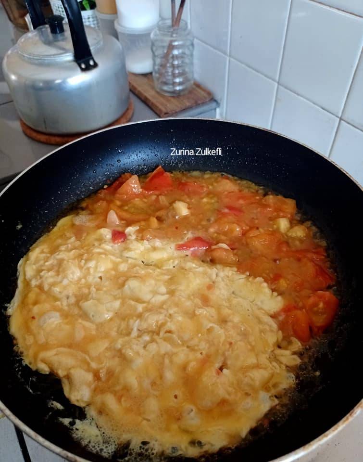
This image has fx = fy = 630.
[request] How far away from the viewer does the glass jar sit? [cm] Number only.
[reply] 105.7
[request] I'm wondering whether the glass jar is less wide than 9 centimeters. True or false?
[reply] True
[request] What's the biggest dimension of the container lid seen at column 54, row 43? [cm] Number only.
[reply] 12.5
